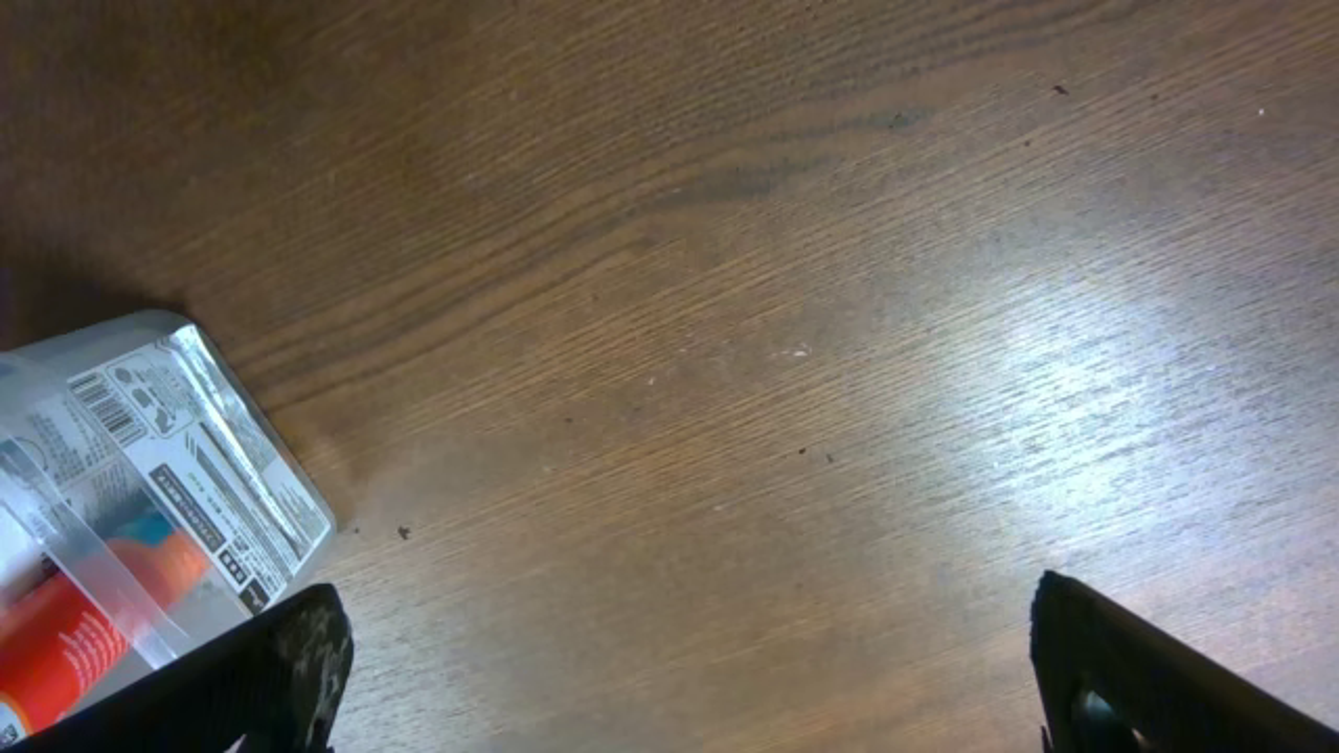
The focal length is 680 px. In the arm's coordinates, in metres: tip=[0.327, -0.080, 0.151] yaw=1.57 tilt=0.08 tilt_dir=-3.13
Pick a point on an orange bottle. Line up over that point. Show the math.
Orange bottle: at (63, 645)
Spot straight below the gripper: (666, 318)
Gap right in the picture ≈ -0.149 m
Gap up in the picture ≈ -0.056 m
Picture right, in the arm's axes = (cos(yaw), sin(yaw)) = (cos(1.57), sin(1.57)) = (0.001, 1.000)
Picture up, in the arm's axes = (-sin(yaw), cos(yaw)) = (-1.000, 0.001)
Move = gap right × picture right + gap up × picture up = -0.149 × (0.001, 1.000) + (-0.056) × (-1.000, 0.001) = (0.056, -0.149) m
New position = tip + move = (0.327, -0.080) + (0.056, -0.149) = (0.383, -0.229) m
Length of the move = √(0.056² + (-0.149)²) = 0.159 m
Lined up before moving (within 0.02 m)? 0.159 ≥ 0.02, so no
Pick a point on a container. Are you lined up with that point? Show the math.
Container: at (151, 471)
Spot straight below the gripper: (666, 318)
Gap right in the picture ≈ -0.151 m
Gap up in the picture ≈ -0.030 m
Picture right, in the arm's axes = (cos(yaw), sin(yaw)) = (cos(1.57), sin(1.57)) = (0.001, 1.000)
Picture up, in the arm's axes = (-sin(yaw), cos(yaw)) = (-1.000, 0.001)
Move = gap right × picture right + gap up × picture up = -0.151 × (0.001, 1.000) + (-0.030) × (-1.000, 0.001) = (0.030, -0.151) m
New position = tip + move = (0.327, -0.080) + (0.030, -0.151) = (0.357, -0.231) m
Length of the move = √(0.030² + (-0.151)²) = 0.154 m
Lined up (within 0.02 m)? 0.154 ≥ 0.02, so no
